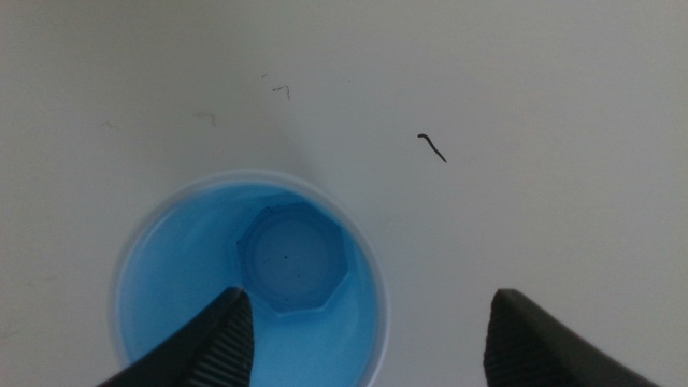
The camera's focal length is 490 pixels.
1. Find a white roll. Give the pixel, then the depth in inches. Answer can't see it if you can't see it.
can't see it
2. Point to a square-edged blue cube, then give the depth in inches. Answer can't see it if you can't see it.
can't see it
